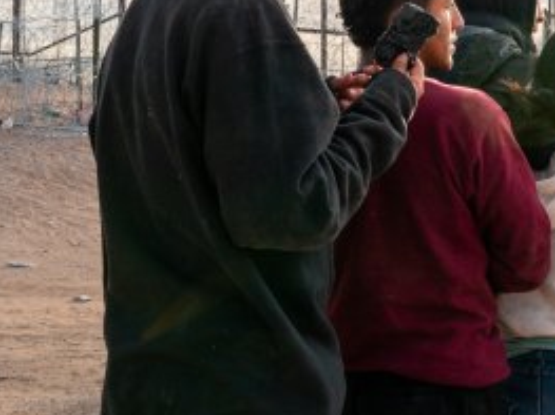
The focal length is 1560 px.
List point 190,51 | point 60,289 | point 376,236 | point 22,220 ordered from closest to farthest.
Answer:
point 190,51 → point 376,236 → point 60,289 → point 22,220

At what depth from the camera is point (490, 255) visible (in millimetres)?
3011

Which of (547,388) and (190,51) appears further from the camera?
(547,388)

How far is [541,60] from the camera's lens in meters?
3.34

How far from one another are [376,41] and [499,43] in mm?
538

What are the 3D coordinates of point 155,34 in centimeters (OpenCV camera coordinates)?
(-20, -28, 256)

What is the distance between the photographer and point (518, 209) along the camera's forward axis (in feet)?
9.69

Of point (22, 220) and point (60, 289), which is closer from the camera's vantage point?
point (60, 289)

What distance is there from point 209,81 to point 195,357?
17.0 inches

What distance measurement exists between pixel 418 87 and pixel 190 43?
18.0 inches

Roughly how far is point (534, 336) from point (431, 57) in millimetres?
597

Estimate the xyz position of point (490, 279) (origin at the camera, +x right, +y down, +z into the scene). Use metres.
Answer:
(0.41, 0.14, 3.03)

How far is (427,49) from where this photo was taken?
302cm

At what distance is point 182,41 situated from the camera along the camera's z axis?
2.51m

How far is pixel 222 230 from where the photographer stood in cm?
250

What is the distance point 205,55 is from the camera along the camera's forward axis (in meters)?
2.47

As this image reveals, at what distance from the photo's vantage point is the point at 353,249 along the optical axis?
300 cm

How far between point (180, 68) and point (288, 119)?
20 cm

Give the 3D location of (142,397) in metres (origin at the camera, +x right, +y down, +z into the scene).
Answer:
(-0.21, 0.30, 2.56)

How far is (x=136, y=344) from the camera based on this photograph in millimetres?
2566

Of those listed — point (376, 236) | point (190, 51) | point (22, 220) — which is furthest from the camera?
point (22, 220)

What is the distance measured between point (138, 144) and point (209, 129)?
6.0 inches

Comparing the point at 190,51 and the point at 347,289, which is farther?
the point at 347,289
